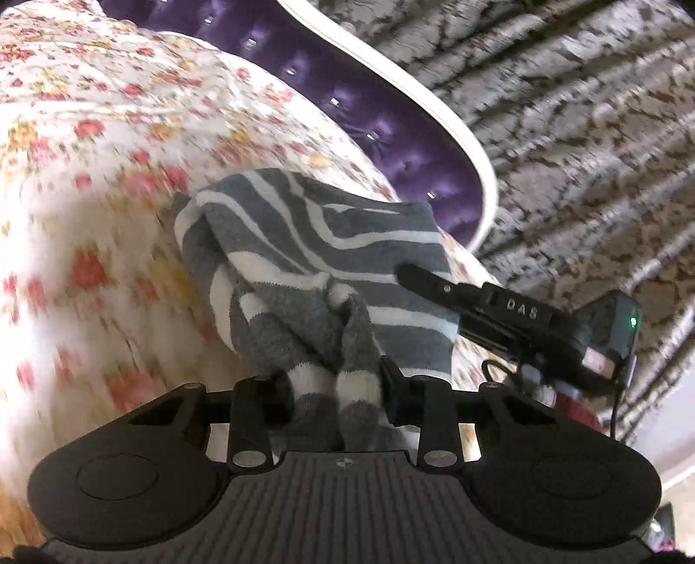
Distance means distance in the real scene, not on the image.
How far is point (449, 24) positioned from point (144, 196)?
570mm

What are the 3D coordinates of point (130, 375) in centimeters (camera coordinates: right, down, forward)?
(-10.5, 4.3, 13.1)

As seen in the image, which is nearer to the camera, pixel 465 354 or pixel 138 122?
pixel 138 122

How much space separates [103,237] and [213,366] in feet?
0.32

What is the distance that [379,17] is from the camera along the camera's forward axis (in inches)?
16.38

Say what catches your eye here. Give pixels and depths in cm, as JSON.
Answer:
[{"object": "floral bed sheet", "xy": [87, 195], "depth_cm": 14.2}]

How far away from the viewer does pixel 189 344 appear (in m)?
0.16

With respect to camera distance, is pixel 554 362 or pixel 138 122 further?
pixel 138 122

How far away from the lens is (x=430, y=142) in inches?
21.98

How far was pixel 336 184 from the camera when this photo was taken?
398 millimetres

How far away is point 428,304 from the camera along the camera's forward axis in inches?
8.35

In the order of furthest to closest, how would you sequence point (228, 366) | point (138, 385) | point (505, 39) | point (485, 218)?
1. point (485, 218)
2. point (505, 39)
3. point (228, 366)
4. point (138, 385)

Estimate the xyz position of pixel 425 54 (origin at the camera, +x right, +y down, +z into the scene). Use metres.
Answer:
(0.153, -0.439, 0.472)

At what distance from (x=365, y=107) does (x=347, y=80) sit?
60 millimetres

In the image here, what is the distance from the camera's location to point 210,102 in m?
0.28

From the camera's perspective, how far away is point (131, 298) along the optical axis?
0.14 metres

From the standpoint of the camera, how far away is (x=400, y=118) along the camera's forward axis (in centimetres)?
52.3

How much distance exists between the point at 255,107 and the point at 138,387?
14.65 inches
